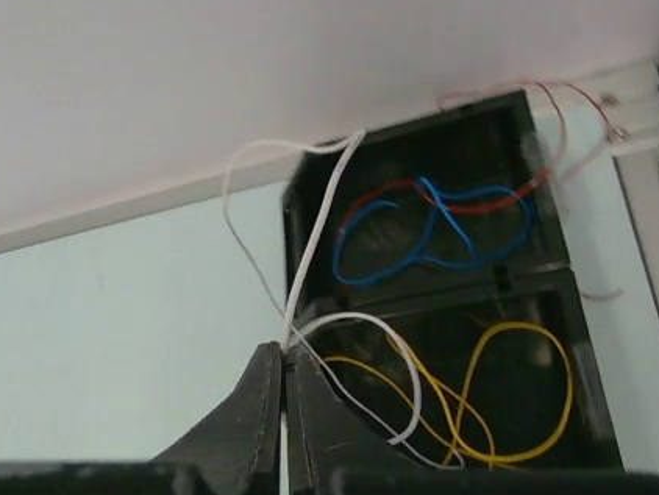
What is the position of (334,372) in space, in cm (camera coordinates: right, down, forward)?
(0.3, 8.5, 41.1)

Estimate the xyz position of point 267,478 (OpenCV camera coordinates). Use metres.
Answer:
(-0.007, 0.028, 0.071)

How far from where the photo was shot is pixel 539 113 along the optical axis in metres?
0.46

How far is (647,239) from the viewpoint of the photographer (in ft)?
1.31

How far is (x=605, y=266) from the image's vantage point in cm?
39.5

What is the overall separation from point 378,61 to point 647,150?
195 mm

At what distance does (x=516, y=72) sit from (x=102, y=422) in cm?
41.5

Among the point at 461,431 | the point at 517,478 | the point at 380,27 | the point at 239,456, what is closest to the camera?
the point at 517,478

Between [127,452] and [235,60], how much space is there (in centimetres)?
30.1

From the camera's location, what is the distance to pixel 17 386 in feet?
1.69

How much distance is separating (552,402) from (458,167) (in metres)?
0.17

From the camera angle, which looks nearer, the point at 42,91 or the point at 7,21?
the point at 7,21

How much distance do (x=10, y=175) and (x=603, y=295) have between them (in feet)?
1.59

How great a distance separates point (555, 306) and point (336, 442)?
0.27 meters

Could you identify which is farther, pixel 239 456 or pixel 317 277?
pixel 317 277

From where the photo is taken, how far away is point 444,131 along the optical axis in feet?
1.34

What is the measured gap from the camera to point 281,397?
10.6cm

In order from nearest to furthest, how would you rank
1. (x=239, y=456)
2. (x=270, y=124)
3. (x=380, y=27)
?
(x=239, y=456)
(x=380, y=27)
(x=270, y=124)

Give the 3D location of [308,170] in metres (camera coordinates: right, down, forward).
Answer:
(-0.015, -0.053, 0.434)

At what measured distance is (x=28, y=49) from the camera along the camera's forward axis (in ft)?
1.35

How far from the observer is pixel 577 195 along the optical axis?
422 mm

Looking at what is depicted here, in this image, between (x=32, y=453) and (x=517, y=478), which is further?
(x=32, y=453)

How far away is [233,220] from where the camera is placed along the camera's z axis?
0.51 metres
